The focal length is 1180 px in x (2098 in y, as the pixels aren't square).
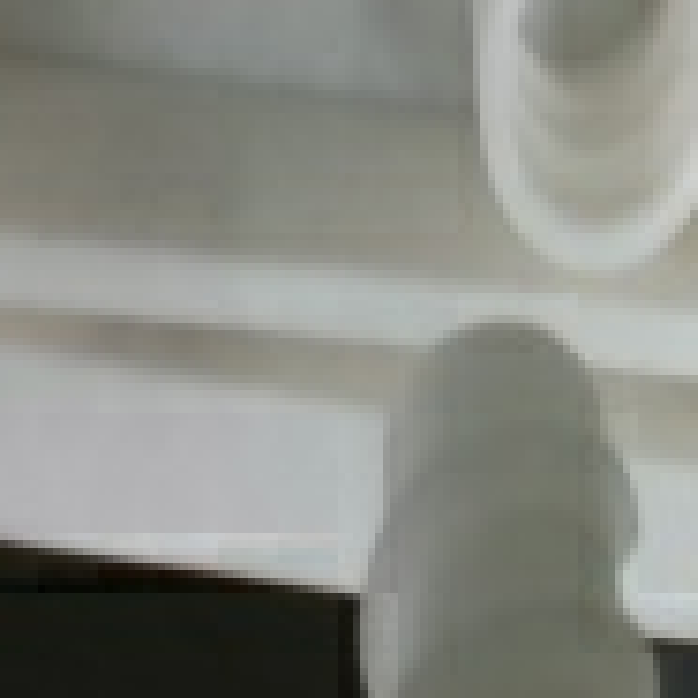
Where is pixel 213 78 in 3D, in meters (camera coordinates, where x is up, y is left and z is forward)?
(0.023, 0.020, 0.177)

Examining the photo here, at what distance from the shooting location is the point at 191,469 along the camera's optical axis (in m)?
0.170

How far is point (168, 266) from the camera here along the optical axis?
6.28 inches

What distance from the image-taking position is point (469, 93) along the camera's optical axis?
177mm

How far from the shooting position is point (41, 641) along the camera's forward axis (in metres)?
0.221

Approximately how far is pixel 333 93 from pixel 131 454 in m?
0.042

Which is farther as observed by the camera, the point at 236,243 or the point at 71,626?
the point at 71,626

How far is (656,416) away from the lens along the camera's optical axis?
0.171m

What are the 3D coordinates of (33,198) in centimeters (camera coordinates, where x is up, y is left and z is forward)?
(1.1, 4.2, 16.2)

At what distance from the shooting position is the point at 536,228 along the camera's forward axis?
0.156 metres

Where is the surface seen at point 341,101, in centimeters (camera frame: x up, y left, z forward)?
(2.1, 0.1, 17.8)

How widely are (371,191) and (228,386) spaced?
0.083 feet

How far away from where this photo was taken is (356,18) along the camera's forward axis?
173 mm

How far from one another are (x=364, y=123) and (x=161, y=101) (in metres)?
0.029

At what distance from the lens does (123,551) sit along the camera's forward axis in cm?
17.6

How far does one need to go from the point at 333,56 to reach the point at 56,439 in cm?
5.0

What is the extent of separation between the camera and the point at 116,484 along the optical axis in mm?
172

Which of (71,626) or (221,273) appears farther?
(71,626)

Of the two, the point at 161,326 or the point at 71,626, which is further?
the point at 71,626

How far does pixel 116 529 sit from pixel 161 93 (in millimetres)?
36

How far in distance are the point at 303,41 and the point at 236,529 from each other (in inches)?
1.62
